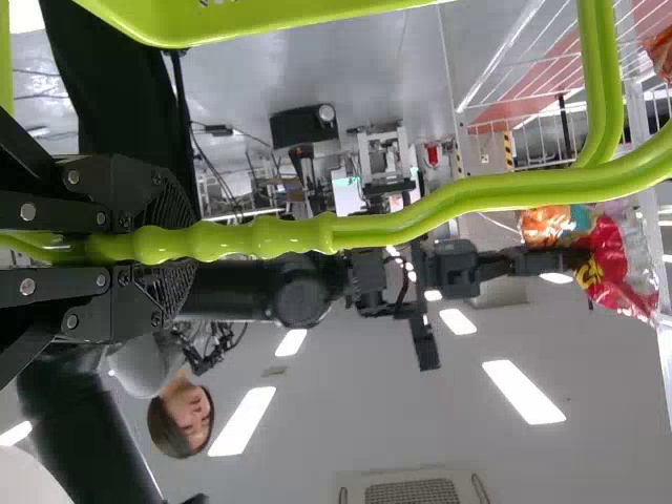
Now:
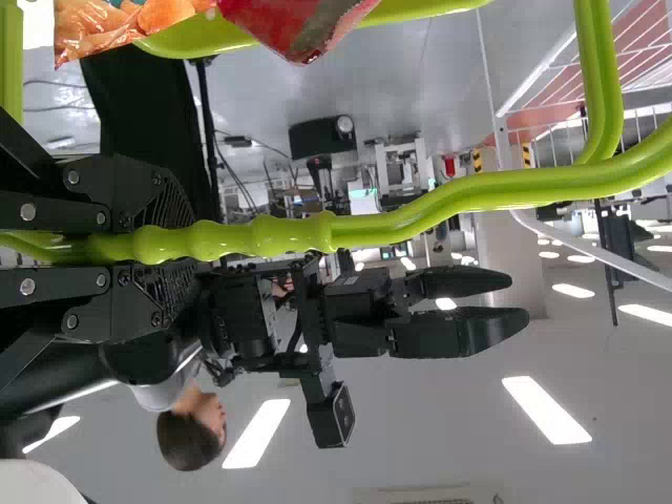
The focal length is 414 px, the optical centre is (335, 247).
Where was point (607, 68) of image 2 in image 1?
moved
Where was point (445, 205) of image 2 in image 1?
moved
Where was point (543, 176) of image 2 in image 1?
moved
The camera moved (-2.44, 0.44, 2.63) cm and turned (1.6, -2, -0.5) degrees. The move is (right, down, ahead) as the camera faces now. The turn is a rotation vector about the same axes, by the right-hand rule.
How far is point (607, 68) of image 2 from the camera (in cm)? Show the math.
Match in image 1: it moved, so can't triangulate
Depth ≈ 18.1 cm
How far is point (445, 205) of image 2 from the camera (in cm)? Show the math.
Match in image 1: it moved, so can't triangulate
Depth ≈ 15.4 cm
